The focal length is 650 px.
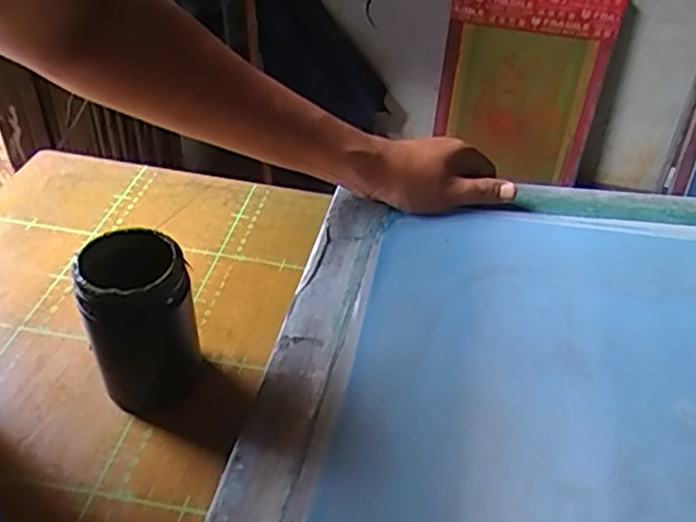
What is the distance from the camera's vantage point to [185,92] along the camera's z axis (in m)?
0.462

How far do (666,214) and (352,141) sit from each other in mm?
245

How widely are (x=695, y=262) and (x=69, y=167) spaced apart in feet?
1.678

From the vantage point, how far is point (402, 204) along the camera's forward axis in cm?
50.0

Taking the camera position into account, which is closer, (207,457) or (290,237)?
(207,457)

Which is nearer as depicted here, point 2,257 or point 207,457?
point 207,457

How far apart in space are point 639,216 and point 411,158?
0.583 ft

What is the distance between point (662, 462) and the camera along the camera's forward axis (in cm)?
33.3

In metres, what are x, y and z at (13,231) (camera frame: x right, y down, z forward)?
(-0.259, -0.023, 0.525)

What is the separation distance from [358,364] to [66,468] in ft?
0.574

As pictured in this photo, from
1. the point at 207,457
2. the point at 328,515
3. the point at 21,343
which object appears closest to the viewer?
the point at 328,515

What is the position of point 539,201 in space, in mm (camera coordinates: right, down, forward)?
(149, -46, 502)

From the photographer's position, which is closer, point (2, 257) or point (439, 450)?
point (439, 450)

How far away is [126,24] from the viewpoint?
0.442 metres

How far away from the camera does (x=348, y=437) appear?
362mm

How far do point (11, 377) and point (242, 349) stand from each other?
5.55 inches

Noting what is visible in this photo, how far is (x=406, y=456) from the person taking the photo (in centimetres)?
35.2

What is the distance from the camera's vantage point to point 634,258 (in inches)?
17.93

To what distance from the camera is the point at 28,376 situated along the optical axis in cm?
42.0

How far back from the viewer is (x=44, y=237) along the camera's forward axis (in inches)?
20.52

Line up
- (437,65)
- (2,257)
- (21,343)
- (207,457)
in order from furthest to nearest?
(437,65) → (2,257) → (21,343) → (207,457)

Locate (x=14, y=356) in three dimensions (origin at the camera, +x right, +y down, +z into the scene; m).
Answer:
(-0.213, 0.061, 0.431)

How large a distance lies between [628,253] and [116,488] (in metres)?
0.366
